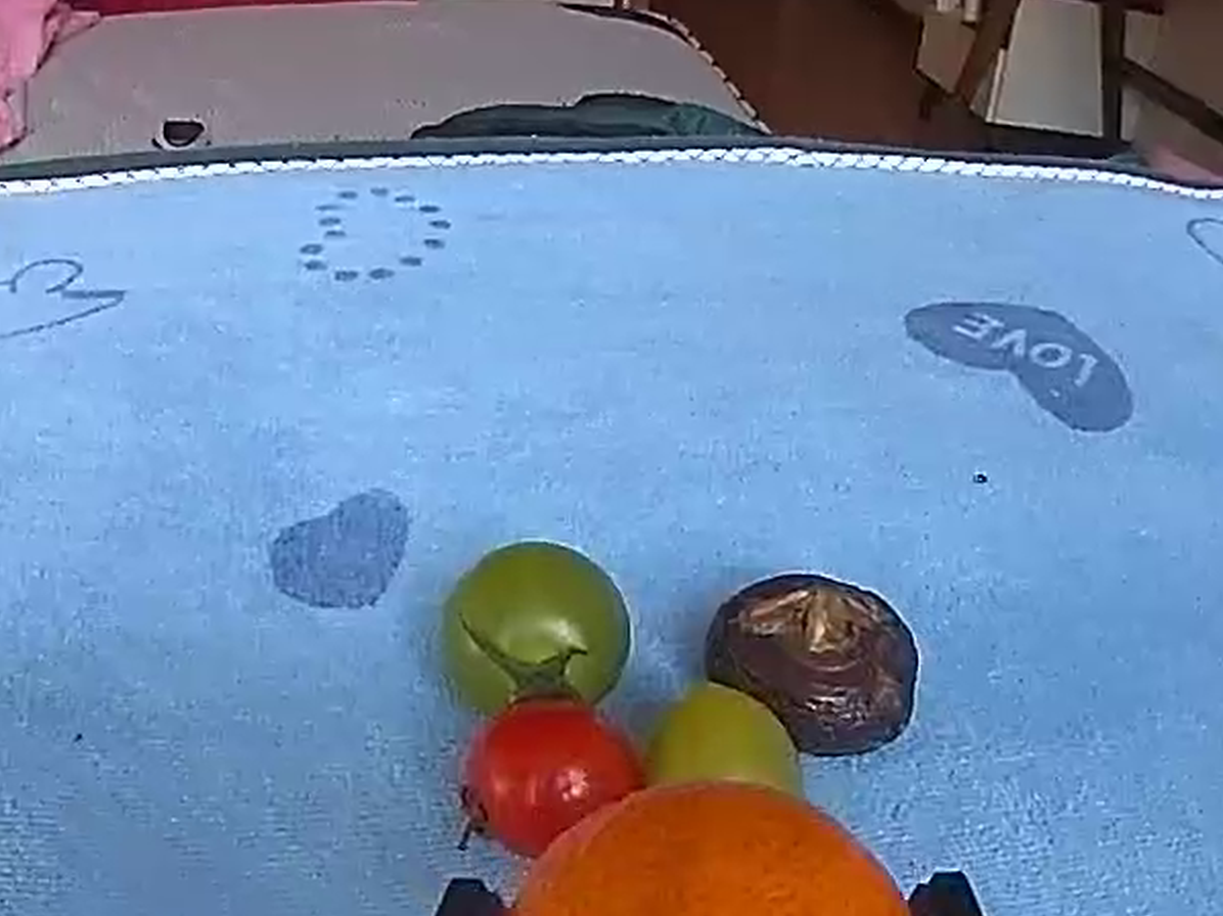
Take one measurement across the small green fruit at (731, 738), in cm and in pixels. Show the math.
Physical size ≈ 2.4 cm
Edge pixels: (651, 734), (792, 741)
Size in pixels = √((792 - 651)² + (741 - 734)²) = 141 px
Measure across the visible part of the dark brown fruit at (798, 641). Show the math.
Physical size ≈ 4.1 cm
Edge pixels: (737, 593), (906, 725)
Size in pixels = √((906 - 737)² + (725 - 593)²) = 214 px
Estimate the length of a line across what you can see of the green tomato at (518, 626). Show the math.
Physical size ≈ 3.4 cm
Edge pixels: (443, 633), (631, 616)
Size in pixels = √((631 - 443)² + (633 - 616)²) = 189 px
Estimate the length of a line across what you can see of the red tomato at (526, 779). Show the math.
Physical size ≈ 2.8 cm
Edge pixels: (471, 817), (609, 724)
Size in pixels = √((609 - 471)² + (817 - 724)²) = 166 px
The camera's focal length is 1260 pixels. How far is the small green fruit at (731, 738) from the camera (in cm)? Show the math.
Distance from the camera = focal length · physical size / size in pixels = 1260 · 2.4 / 141 = 21.4 cm
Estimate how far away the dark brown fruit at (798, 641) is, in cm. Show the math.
Distance from the camera = focal length · physical size / size in pixels = 1260 · 4.1 / 214 = 24.1 cm
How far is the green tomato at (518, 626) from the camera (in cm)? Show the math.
Distance from the camera = focal length · physical size / size in pixels = 1260 · 3.4 / 189 = 22.7 cm
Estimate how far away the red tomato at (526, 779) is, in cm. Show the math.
Distance from the camera = focal length · physical size / size in pixels = 1260 · 2.8 / 166 = 21.3 cm
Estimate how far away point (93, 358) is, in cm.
30.6
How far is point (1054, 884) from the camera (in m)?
0.224
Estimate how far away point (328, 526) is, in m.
0.271
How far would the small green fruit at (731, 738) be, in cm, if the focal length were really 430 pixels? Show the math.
Distance from the camera = focal length · physical size / size in pixels = 430 · 2.4 / 141 = 7.3 cm
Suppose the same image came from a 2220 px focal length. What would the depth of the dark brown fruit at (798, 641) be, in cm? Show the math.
Distance from the camera = focal length · physical size / size in pixels = 2220 · 4.1 / 214 = 42.5 cm
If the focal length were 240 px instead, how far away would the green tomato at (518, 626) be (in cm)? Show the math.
Distance from the camera = focal length · physical size / size in pixels = 240 · 3.4 / 189 = 4.3 cm
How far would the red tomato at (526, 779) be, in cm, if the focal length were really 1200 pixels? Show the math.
Distance from the camera = focal length · physical size / size in pixels = 1200 · 2.8 / 166 = 20.2 cm
